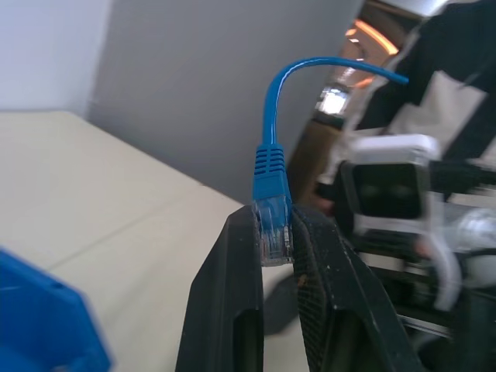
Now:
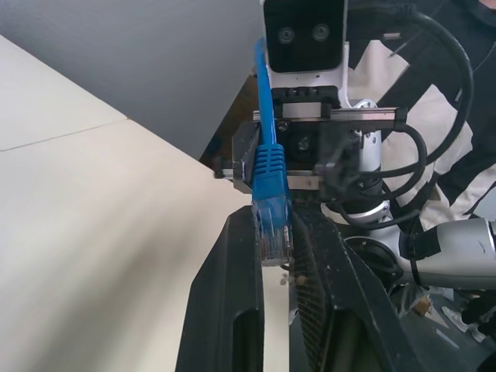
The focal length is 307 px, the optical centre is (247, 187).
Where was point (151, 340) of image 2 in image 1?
out of view
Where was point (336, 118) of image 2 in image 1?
moved
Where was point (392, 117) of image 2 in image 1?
moved
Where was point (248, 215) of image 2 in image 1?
on the gripper
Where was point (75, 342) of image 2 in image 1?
out of view
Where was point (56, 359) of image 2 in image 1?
out of view
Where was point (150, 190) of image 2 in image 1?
hidden
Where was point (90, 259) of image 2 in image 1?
[174, 340]
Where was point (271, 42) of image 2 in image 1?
moved
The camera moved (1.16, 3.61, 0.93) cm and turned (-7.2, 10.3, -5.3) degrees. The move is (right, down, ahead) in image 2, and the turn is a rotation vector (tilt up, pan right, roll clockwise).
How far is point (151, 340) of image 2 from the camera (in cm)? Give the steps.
Match in image 1: out of view, so can't triangulate
Depth by eye ≈ 25.8 cm
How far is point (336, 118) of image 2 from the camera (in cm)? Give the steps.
Match in image 1: it moved, so can't triangulate
Depth by eye ≈ 15.7 cm
